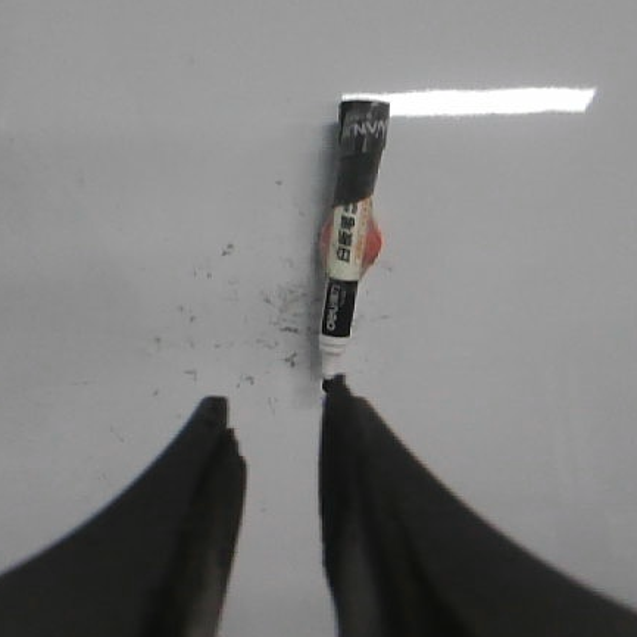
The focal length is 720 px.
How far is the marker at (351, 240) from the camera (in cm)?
32.4
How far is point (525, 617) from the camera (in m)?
0.062
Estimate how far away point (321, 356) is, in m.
0.362
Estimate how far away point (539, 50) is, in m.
0.331
